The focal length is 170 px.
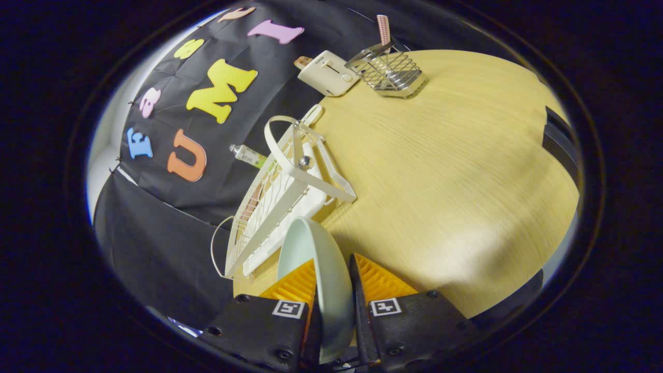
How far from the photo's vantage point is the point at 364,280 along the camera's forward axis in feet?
0.308

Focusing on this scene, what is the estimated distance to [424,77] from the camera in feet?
0.533

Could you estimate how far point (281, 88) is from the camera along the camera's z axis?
60.2 centimetres

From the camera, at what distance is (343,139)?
29.1 centimetres

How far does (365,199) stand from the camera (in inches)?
6.97

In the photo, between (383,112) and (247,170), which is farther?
(247,170)

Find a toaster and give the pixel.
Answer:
(327,72)

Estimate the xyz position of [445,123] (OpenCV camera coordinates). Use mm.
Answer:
(114, -82, 133)

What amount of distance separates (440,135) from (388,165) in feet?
0.228

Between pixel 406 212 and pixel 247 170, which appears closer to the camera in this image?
pixel 406 212

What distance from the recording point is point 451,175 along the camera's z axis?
10.9 cm

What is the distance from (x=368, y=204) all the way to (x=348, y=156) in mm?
108

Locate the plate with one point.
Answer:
(318, 269)

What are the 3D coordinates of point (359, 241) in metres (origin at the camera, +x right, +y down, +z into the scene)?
(0.023, 0.056, 0.154)

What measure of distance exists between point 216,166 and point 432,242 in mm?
1019

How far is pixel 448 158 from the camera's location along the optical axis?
0.383 ft

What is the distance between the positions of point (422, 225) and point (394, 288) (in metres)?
0.059

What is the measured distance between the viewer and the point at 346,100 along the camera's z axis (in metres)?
0.395

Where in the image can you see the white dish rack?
[279, 197]

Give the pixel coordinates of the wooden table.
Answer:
(445, 171)

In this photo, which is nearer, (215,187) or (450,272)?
(450,272)
